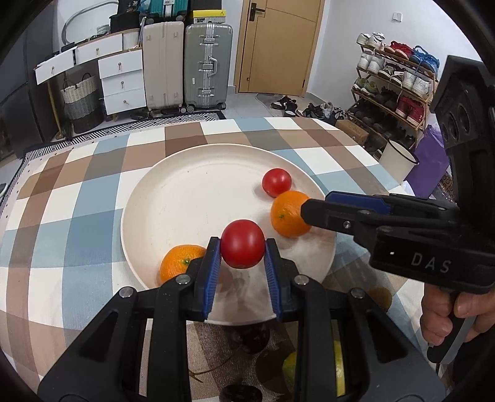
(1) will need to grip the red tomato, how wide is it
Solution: 2.8 centimeters
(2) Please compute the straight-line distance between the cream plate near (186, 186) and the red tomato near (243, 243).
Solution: 16.4 centimeters
